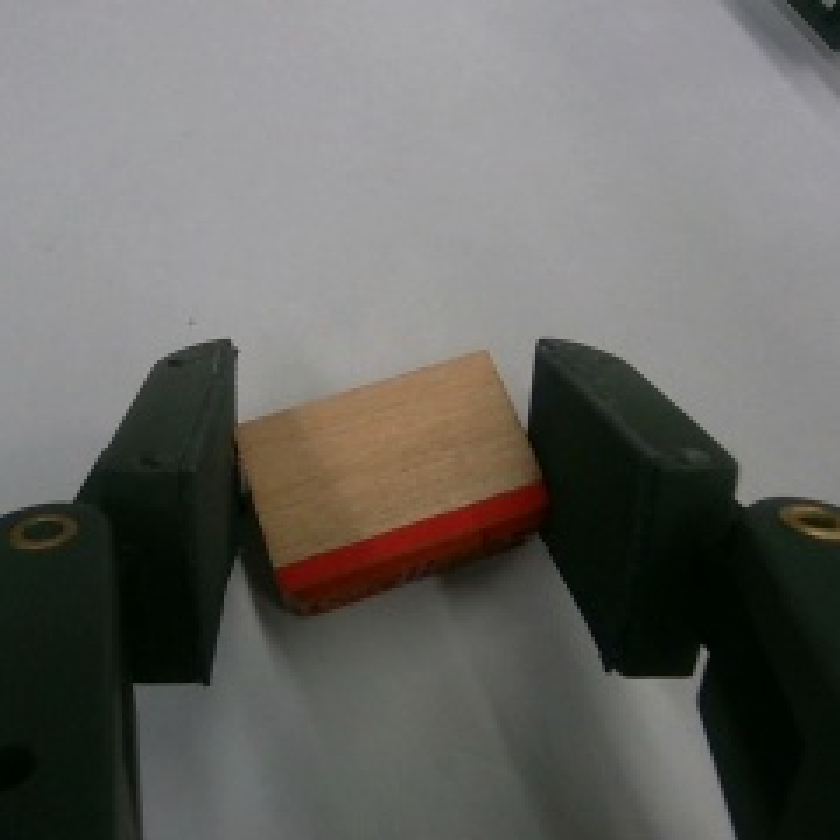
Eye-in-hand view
**Question:** narrower than 20 mm, the small wooden block? Return JSON.
**Answer:** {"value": false}

**Question:** Could you estimate how far the small wooden block is from the camera, in millimetres? Roughly is fine. Return JSON.
**Answer:** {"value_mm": 95}

